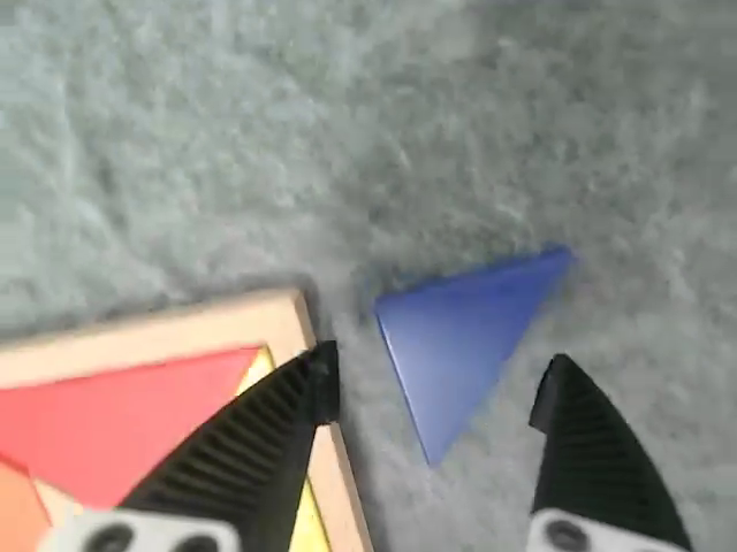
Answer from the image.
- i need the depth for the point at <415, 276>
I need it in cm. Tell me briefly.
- Roughly 13 cm from the viewpoint.
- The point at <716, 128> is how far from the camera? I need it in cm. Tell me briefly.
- Roughly 11 cm from the viewpoint.
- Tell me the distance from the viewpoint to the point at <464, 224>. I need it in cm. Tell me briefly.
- Estimated at 12 cm.
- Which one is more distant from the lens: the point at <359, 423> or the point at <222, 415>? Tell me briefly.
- Looks like the point at <359, 423>.
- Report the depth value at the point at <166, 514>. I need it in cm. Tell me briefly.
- Approximately 8 cm.
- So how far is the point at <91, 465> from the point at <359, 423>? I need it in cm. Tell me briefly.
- 8 cm or so.
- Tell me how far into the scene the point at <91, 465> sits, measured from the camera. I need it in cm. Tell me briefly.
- Maybe 15 cm.
